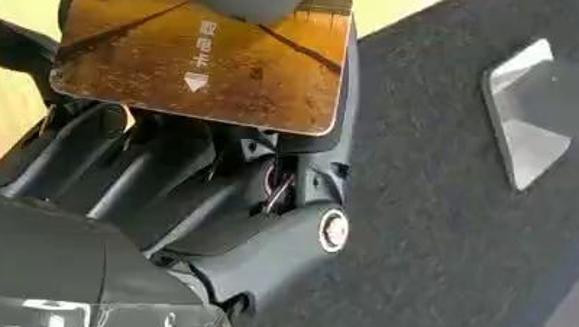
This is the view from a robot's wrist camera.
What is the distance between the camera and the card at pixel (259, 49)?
11.7 cm
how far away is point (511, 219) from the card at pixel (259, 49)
158.3 cm
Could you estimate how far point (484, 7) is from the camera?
150.2 cm
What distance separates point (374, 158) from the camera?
131.9 cm
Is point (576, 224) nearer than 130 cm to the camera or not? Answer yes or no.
no
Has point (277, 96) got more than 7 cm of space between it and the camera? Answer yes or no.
yes
